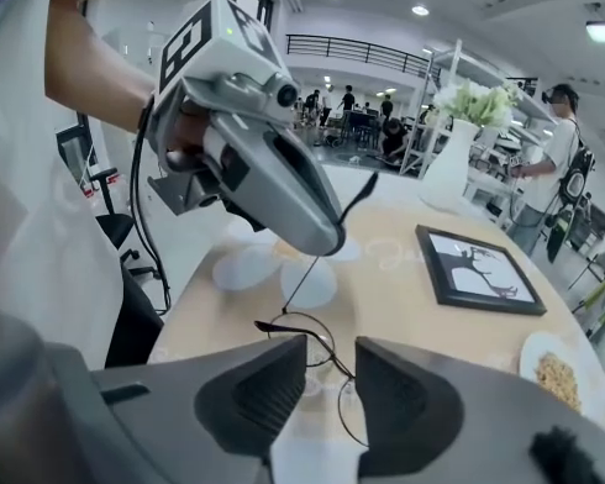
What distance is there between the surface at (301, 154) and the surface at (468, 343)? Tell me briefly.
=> approx 23.9 centimeters
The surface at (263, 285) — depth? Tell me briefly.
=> That's 19.0 centimeters.
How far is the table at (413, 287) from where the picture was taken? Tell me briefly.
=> 18.8 centimeters, roughly.
